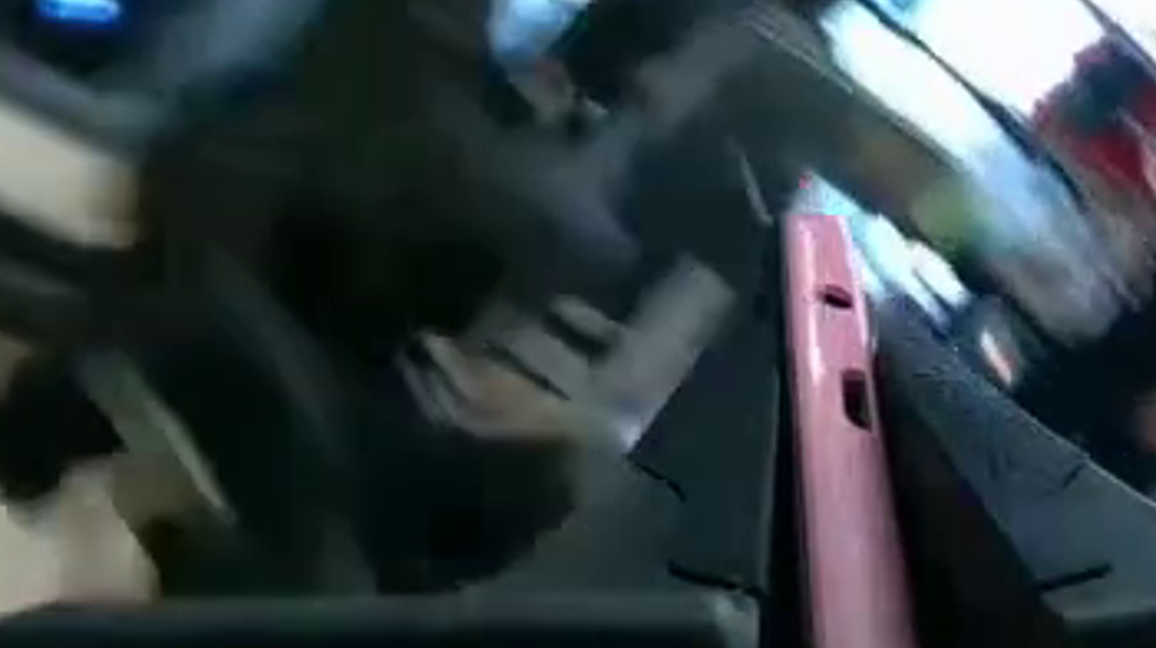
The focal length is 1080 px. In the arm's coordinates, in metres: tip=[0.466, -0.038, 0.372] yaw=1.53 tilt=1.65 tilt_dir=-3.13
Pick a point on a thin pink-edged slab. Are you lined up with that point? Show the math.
Thin pink-edged slab: pixel (837, 474)
Spot straight below the gripper: below the image
Error right in the image ≈ -0.005 m
Error up in the image ≈ -0.026 m (as if seen from straight overhead; perspective puts the point's pixel above the landing spot)
Image right, in the arm's axes = (cos(yaw), sin(yaw)) = (cos(1.53), sin(1.53)) = (0.041, 0.999)
Image up, in the arm's axes = (-sin(yaw), cos(yaw)) = (-0.999, 0.041)
Move = error right × image right + error up × image up = -0.005 × (0.041, 0.999) + (-0.026) × (-0.999, 0.041) = (0.026, -0.006) m
Target = tip + move = (0.466, -0.038) + (0.026, -0.006) = (0.492, -0.044) m
Distance to move = √(0.026² + (-0.006)²) = 0.027 m
Lined up (within 0.02 m)? 0.027 ≥ 0.02, so no
